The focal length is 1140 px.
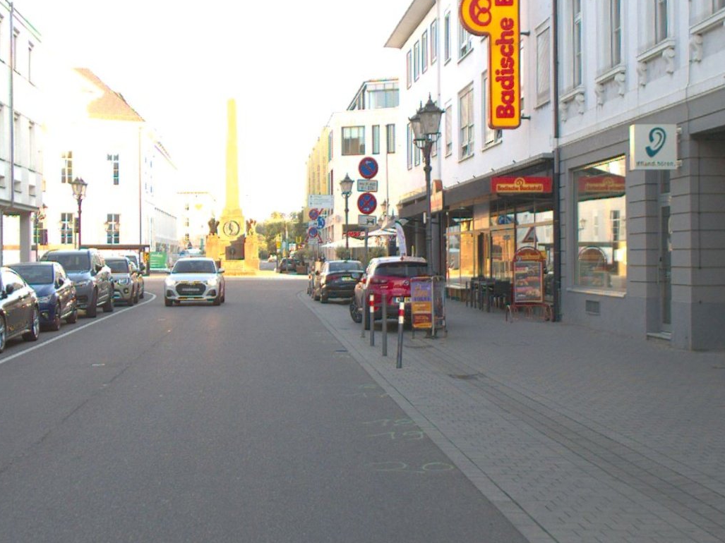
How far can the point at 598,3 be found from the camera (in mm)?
23484

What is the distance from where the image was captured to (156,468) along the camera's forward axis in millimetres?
8383

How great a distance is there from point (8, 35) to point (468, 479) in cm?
4243

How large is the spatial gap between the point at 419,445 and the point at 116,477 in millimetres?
2709

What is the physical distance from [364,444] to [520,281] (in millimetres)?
17851

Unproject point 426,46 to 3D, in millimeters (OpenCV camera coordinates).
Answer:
(2643, -8910, 47351)

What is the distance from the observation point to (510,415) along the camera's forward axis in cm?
1162

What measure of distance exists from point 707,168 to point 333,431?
10486 millimetres

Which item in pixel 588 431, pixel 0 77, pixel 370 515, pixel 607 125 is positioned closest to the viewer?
pixel 370 515

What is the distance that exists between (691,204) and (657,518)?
484 inches

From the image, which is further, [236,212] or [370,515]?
[236,212]

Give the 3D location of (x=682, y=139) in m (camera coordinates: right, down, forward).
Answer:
(5.22, -2.06, 18.91)

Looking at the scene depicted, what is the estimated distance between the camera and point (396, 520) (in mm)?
6831

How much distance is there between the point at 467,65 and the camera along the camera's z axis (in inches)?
1492

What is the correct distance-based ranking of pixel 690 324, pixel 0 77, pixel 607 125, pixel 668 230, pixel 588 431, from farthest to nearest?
pixel 0 77, pixel 607 125, pixel 668 230, pixel 690 324, pixel 588 431

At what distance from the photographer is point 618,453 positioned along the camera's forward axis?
31.1 ft

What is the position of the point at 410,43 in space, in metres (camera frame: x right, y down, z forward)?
(2.14, -9.80, 51.45)

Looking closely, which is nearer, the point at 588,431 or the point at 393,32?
the point at 588,431

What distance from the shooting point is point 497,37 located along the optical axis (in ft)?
95.5

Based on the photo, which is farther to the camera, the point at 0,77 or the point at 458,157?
the point at 0,77

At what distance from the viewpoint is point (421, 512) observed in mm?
7017

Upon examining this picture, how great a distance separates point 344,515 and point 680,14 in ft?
46.7

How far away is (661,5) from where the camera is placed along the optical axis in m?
20.5
